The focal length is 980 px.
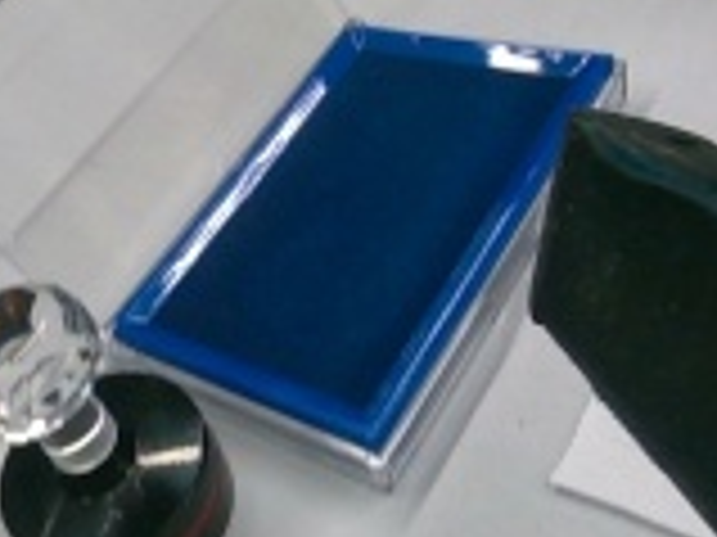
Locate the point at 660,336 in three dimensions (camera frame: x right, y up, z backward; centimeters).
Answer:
(2.6, -0.6, -9.6)

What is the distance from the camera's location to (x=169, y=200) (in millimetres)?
290

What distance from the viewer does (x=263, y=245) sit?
0.876ft

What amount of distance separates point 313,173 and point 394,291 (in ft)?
0.165

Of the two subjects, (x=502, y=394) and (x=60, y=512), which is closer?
(x=60, y=512)

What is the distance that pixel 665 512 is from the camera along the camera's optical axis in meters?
0.215

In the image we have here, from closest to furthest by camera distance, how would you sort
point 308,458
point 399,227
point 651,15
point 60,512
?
point 60,512
point 308,458
point 399,227
point 651,15

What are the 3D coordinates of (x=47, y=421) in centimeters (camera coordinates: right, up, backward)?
(-6.0, -3.0, -18.5)

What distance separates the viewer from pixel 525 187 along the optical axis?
0.859 feet

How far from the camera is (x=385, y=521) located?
0.225 meters

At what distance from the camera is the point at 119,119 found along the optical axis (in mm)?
273

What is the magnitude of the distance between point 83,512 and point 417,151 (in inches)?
5.25

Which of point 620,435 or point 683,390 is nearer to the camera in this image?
point 683,390

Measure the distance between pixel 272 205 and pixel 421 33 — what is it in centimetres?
7.6

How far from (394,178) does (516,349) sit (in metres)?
0.057

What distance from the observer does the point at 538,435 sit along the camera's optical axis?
0.233m

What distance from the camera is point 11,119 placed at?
246mm

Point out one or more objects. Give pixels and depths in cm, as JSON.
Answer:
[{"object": "stamp", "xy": [96, 471], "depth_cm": 21.2}]
